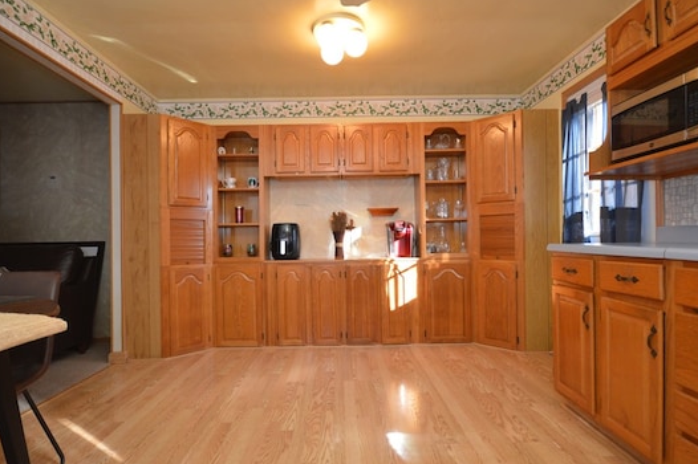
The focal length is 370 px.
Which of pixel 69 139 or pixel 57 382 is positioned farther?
pixel 69 139

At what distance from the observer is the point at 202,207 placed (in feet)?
11.7

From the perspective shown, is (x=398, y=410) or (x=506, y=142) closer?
(x=398, y=410)

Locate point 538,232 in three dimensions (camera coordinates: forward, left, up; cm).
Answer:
(333, -168, -1)

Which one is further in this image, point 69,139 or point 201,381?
point 69,139

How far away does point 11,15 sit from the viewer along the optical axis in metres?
2.27

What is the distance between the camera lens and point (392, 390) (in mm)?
2486

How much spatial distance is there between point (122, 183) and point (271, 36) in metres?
1.81

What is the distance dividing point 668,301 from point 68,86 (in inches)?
187

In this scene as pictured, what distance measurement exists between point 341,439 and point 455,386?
1021mm

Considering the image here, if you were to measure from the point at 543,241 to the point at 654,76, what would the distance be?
1.64 m

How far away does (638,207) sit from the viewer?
2.43m

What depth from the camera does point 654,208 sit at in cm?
231

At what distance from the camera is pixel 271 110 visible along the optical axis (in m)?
4.05

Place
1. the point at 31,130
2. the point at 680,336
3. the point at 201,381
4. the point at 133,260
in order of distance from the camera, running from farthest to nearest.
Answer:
the point at 31,130 → the point at 133,260 → the point at 201,381 → the point at 680,336

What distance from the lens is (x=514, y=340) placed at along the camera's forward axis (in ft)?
11.0

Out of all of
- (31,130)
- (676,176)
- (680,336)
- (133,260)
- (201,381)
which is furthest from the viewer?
(31,130)

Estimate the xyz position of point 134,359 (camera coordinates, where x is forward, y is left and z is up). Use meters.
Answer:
(3.26, 1.88, -1.12)

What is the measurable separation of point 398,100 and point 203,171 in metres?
2.15

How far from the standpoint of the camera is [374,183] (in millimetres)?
4071

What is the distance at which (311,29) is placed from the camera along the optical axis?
2753 mm

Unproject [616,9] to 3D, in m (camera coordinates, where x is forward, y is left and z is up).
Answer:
(2.57, -1.81, 1.51)

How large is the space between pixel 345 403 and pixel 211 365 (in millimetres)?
1373
